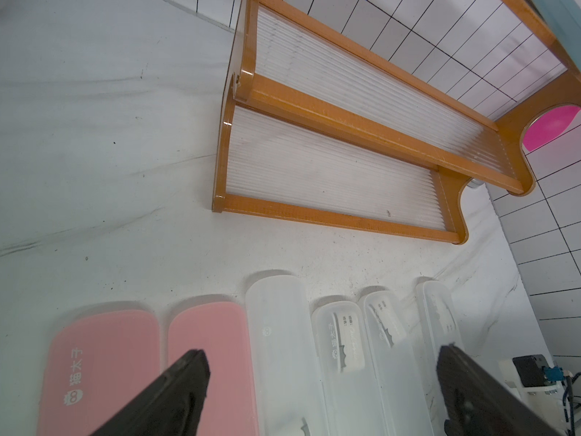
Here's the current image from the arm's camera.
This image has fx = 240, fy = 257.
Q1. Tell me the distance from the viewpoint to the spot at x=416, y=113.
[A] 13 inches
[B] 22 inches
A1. [A] 13 inches

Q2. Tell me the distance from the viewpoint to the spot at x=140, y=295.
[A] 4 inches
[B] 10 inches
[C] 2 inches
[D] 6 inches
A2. [B] 10 inches

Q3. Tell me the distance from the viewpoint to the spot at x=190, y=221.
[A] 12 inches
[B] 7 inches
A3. [A] 12 inches

